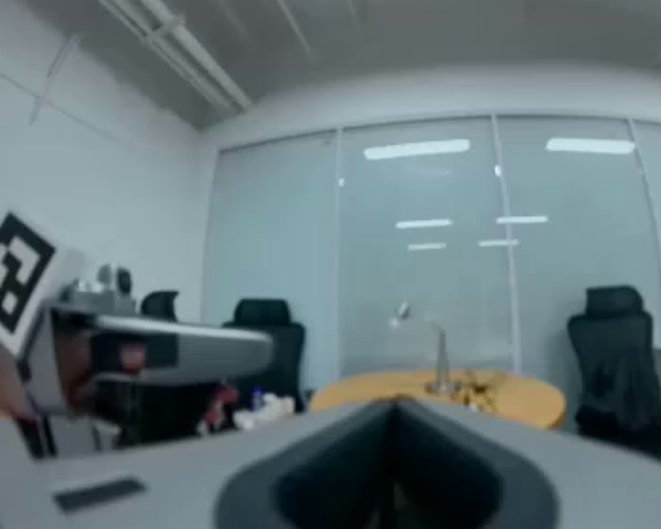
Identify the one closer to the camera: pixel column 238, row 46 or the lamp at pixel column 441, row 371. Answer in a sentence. Depth-wise, of pixel column 238, row 46 and the lamp at pixel column 441, row 371, the nearer is the lamp at pixel column 441, row 371.
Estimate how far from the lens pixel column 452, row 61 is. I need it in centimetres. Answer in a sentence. From the lens, pixel column 452, row 61 is about 175.3 centimetres away.
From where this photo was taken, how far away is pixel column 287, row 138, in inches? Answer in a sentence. Relative to the camera, pixel column 287, row 138 sits at a depth of 83.6 inches.
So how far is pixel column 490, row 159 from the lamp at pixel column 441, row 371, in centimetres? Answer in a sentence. From pixel column 490, row 159 to the lamp at pixel column 441, row 371 it is 137.5 centimetres.
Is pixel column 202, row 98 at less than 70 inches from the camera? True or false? False.
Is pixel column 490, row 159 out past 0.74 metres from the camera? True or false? True.
